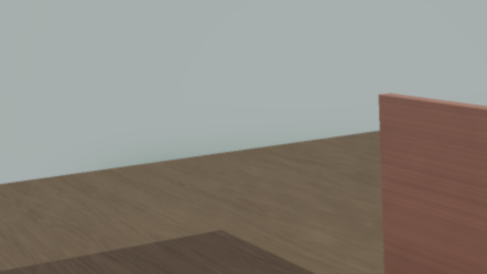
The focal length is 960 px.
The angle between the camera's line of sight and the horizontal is 9 degrees.
